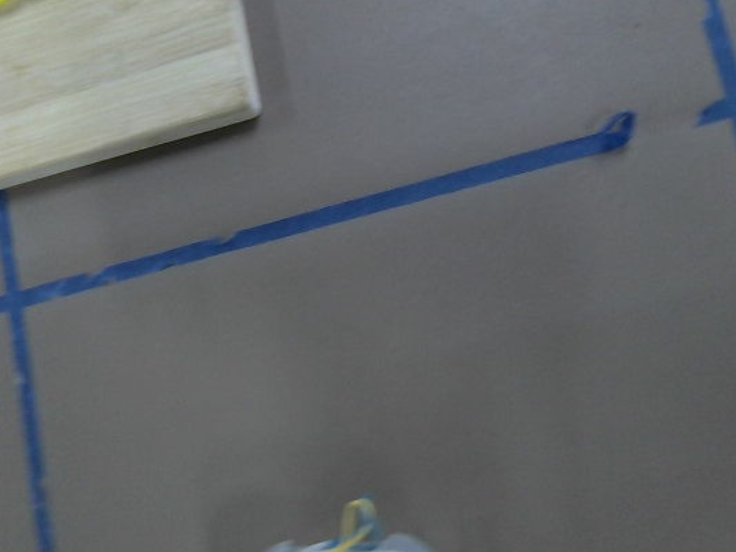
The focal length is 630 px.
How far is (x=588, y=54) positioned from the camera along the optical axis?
1.057 feet

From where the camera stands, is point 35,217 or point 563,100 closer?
point 563,100

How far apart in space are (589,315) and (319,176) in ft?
0.509

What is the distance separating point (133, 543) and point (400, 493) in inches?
5.76

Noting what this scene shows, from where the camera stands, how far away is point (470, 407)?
318 mm

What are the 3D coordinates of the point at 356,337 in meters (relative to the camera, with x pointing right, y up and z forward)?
(-0.006, -0.032, 0.330)

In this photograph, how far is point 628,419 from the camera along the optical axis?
30.7 cm

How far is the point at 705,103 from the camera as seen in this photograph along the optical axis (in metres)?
0.311

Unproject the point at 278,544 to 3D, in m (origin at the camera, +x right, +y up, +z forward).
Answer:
(-0.046, -0.138, 0.327)

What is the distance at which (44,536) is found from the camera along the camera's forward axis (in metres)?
0.347

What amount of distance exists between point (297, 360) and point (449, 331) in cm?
8.1

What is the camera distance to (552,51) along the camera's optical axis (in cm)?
32.5

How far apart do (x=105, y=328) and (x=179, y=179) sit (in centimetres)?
9.3

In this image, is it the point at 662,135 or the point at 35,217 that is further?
the point at 35,217

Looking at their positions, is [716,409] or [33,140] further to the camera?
[33,140]

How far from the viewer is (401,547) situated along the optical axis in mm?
316

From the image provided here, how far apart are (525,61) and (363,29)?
3.46 inches

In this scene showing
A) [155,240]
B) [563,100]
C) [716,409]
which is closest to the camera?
[716,409]

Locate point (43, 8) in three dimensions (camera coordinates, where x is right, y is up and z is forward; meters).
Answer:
(-0.186, 0.153, 0.357)

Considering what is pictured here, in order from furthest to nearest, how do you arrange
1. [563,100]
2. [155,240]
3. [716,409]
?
[155,240] → [563,100] → [716,409]

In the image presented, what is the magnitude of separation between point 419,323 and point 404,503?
0.090m

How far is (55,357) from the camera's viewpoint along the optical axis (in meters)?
0.354

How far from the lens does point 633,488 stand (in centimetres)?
30.4
